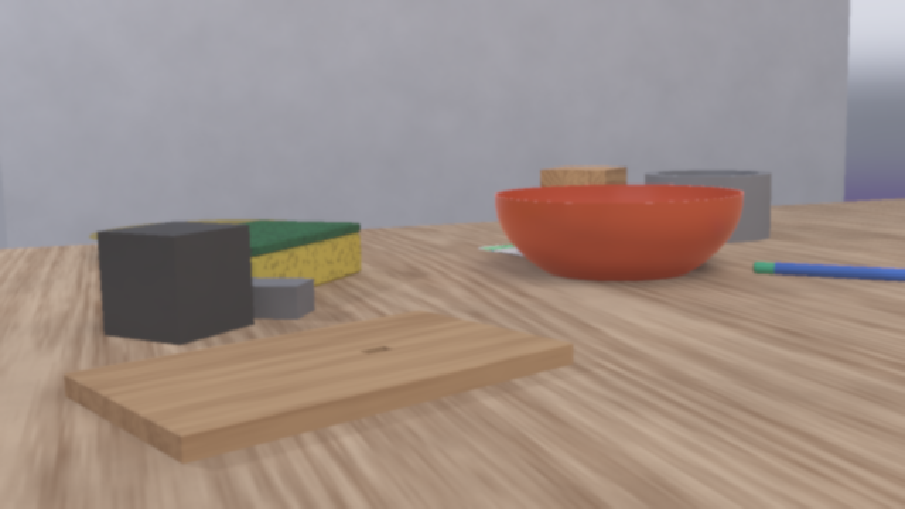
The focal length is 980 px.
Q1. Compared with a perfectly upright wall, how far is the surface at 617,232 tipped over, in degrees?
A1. 19

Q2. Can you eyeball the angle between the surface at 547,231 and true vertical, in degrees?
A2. 19

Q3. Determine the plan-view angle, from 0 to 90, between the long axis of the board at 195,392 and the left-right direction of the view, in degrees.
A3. 40

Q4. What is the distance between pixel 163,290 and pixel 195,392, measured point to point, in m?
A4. 0.115

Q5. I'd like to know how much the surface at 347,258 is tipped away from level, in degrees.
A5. 90

